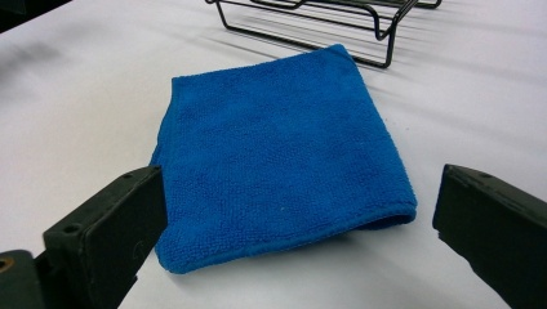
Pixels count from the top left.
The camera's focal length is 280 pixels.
Depth reading at point (403, 160)?
About 17.1 cm
Depth reading at point (381, 245)?
About 14.2 cm
Depth reading at point (330, 104)?
About 19.3 cm
Depth reading at point (112, 213)?
About 6.4 cm
Depth reading at point (141, 160)?
About 21.5 cm
Depth reading at point (281, 48)?
About 27.9 cm
does the camera sit more than 8 cm from point (174, 251)
Reply YES or NO.
YES
How far apart, point to point, are point (281, 48) and point (174, 251)?
About 21.5 cm
